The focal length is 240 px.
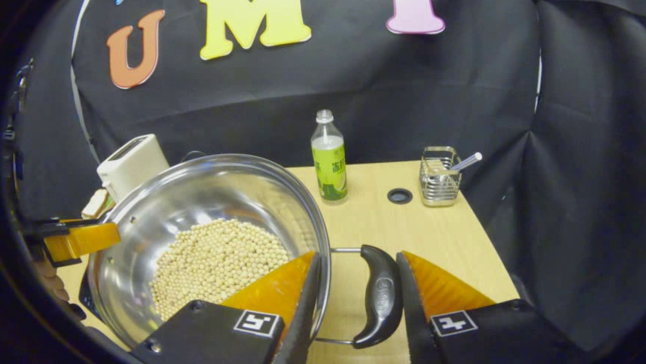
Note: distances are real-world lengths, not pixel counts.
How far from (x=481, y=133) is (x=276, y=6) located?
79.3 centimetres

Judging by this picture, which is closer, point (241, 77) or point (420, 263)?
point (420, 263)

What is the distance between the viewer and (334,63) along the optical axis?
1.947 feet

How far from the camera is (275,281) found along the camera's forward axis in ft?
0.370

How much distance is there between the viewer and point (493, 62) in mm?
505

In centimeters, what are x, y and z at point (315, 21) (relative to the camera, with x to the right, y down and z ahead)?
(-3.8, -49.8, 53.0)

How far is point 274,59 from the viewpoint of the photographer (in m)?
0.599

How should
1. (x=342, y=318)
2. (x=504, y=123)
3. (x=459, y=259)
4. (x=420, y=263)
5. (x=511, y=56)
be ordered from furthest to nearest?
(x=504, y=123) > (x=511, y=56) > (x=459, y=259) > (x=342, y=318) > (x=420, y=263)

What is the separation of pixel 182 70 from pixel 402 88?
0.702 m

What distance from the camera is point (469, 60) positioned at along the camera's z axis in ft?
1.723

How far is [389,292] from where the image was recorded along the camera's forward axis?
10.5cm

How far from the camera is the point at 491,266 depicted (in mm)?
299

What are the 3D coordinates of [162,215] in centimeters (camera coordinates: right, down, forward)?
(-20.0, 5.1, 24.6)

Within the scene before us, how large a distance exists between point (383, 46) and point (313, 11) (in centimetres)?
23.4

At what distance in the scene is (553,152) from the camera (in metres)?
0.474

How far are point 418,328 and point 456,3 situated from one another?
80.6 centimetres

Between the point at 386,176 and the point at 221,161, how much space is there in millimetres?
419

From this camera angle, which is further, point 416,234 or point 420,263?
point 416,234

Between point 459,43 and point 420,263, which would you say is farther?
point 459,43

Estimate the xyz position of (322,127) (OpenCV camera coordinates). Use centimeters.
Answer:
(-0.3, -11.0, 42.3)

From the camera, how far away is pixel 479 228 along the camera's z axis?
1.238ft

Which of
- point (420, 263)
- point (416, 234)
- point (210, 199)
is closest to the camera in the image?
point (420, 263)

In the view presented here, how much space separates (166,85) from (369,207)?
0.769 meters
